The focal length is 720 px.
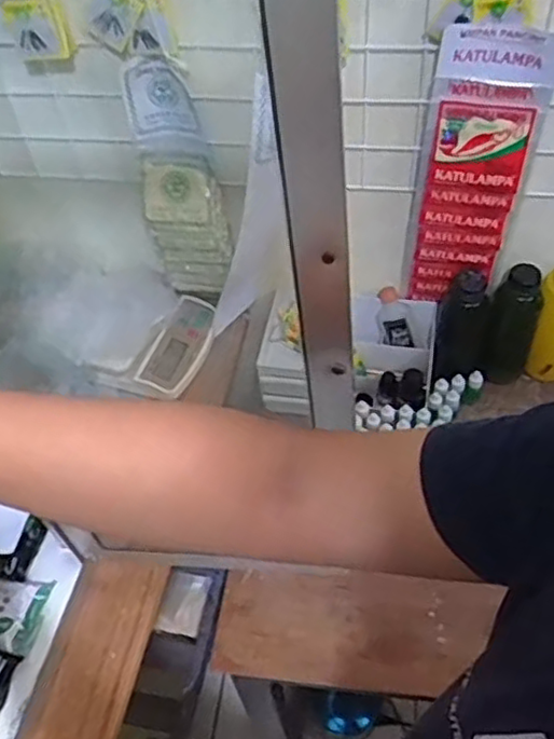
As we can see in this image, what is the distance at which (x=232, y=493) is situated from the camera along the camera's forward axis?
400 millimetres

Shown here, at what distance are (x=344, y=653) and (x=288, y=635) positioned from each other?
65 mm

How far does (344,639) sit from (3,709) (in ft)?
1.15

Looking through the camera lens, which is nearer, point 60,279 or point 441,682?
point 441,682

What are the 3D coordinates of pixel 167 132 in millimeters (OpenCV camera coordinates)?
(-124, -269, 817)

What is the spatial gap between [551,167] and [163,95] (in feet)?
1.40

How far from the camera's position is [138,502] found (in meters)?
0.39

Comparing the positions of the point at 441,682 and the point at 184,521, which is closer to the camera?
the point at 184,521

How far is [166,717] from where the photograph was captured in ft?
3.65

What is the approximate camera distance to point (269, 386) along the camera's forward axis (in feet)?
3.15

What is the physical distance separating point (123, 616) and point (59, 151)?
542 millimetres

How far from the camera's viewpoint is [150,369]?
94.0 cm

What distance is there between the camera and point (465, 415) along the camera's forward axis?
3.224 feet

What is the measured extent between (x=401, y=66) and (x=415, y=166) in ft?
0.37

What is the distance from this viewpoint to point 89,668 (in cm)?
74.6

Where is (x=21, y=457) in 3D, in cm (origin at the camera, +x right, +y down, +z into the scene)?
(-12.6, 4.3, 35.8)

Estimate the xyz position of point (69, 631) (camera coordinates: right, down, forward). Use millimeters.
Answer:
(-212, 268, 747)

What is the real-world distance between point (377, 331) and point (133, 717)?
0.68 metres

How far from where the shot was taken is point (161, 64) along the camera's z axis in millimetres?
750

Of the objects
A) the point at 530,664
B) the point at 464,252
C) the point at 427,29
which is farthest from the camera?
the point at 464,252

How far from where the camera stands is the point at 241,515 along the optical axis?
15.88 inches

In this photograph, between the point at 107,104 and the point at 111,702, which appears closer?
the point at 111,702

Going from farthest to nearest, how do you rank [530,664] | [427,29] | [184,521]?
[427,29]
[184,521]
[530,664]
